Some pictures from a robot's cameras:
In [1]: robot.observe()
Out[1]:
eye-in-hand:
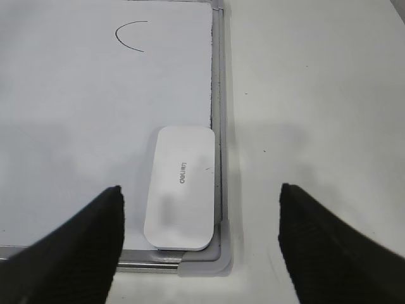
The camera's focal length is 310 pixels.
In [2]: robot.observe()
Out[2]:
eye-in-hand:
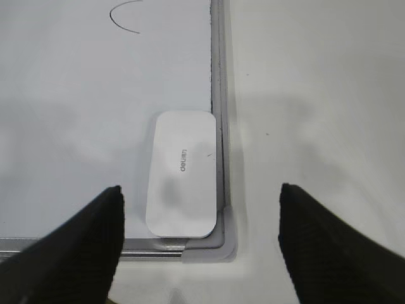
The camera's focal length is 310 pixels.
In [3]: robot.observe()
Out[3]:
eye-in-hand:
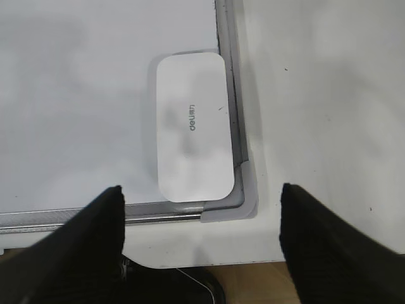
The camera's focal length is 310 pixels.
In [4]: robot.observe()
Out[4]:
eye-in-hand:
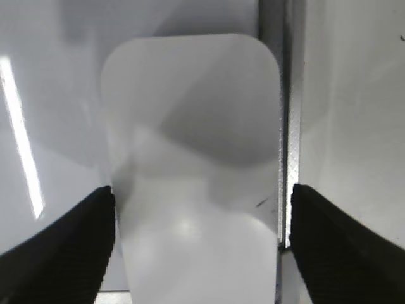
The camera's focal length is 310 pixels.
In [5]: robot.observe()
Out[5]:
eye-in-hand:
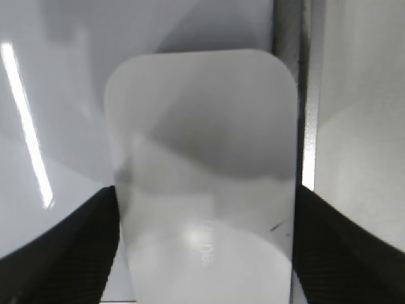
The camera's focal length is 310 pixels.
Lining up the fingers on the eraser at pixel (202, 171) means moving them 0.1 centimeters to the right and 1.9 centimeters up.
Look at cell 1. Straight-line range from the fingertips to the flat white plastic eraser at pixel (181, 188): 16.6 centimeters.
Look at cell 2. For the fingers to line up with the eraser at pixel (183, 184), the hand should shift 1.3 centimeters to the left.
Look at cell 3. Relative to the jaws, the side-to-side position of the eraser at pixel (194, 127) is 0.3 centimeters to the left.
